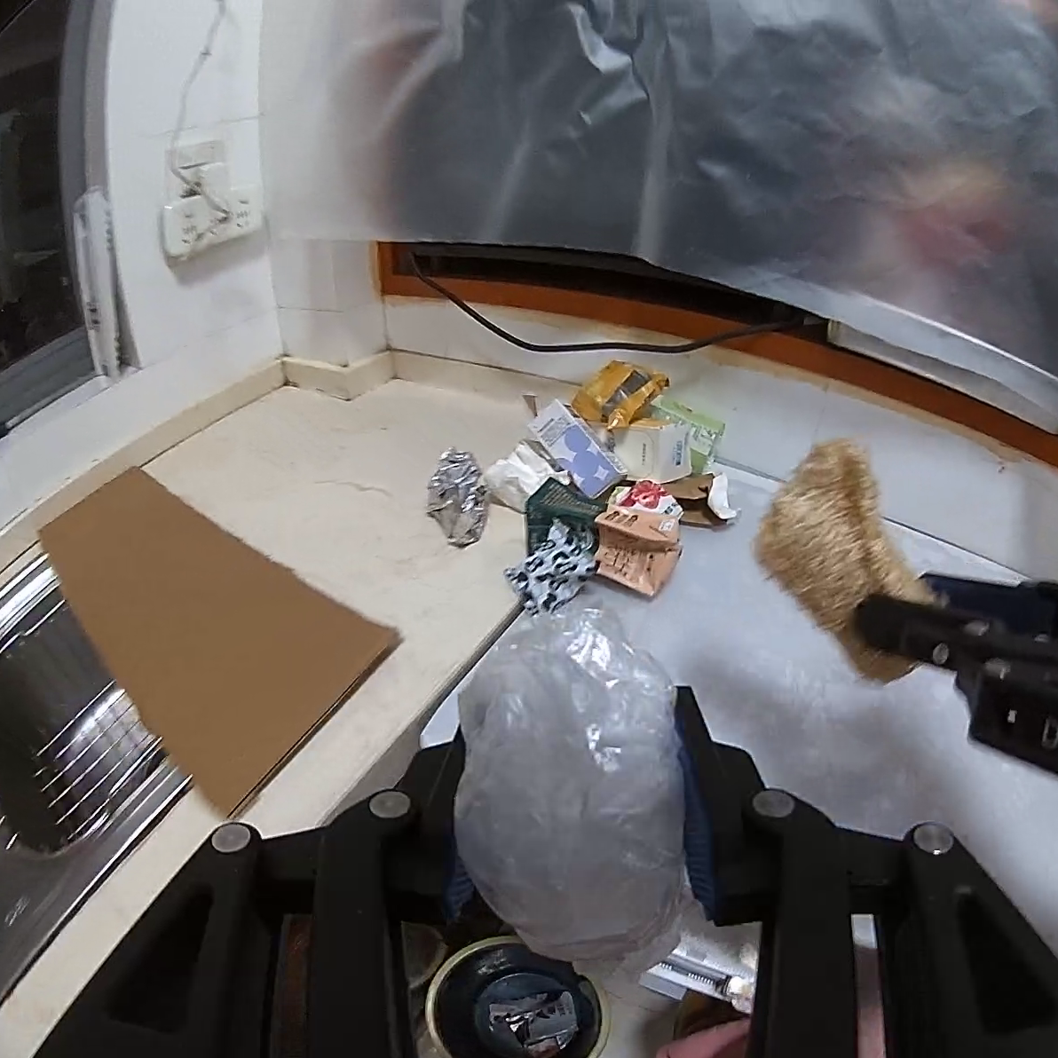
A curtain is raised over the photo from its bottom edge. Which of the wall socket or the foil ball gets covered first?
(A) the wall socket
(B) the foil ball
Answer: (B)
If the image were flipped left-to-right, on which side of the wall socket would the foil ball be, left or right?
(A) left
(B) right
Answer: (A)
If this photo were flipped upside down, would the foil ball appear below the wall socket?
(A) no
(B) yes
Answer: (A)
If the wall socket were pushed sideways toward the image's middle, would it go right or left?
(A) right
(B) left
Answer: (A)
